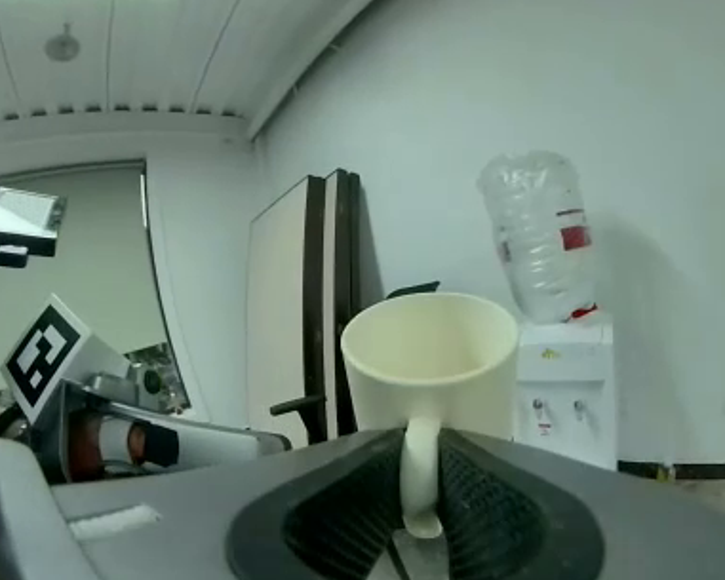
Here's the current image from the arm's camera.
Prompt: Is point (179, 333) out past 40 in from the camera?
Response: yes

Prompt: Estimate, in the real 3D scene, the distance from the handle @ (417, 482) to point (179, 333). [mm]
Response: approx. 2565 mm

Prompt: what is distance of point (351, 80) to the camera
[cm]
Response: approx. 165.7 cm

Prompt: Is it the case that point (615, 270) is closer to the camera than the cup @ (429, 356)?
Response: no

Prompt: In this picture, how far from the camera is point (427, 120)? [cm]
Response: approx. 128.4 cm

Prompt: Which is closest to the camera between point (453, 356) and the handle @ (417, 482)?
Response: the handle @ (417, 482)

